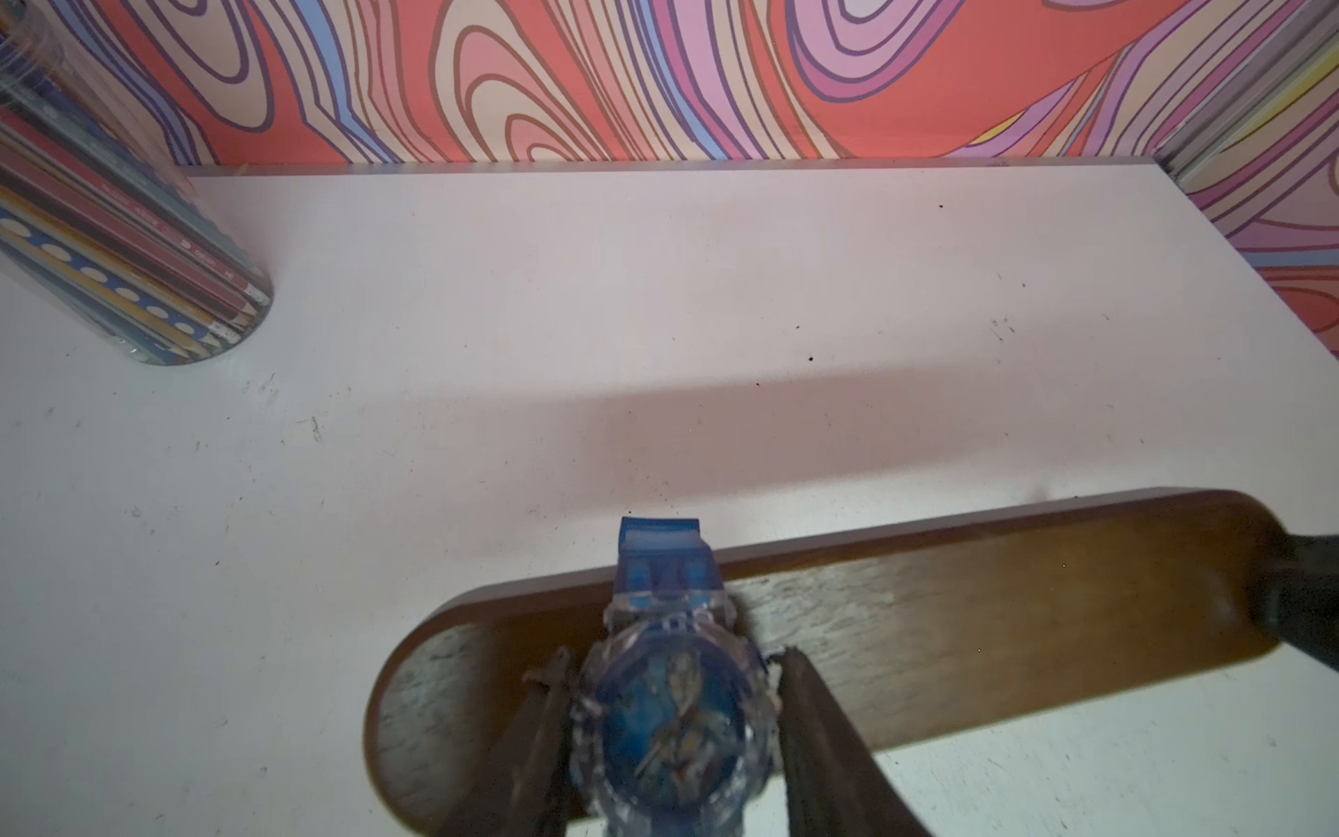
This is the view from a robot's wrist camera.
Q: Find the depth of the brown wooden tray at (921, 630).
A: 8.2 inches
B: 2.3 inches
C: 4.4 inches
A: C
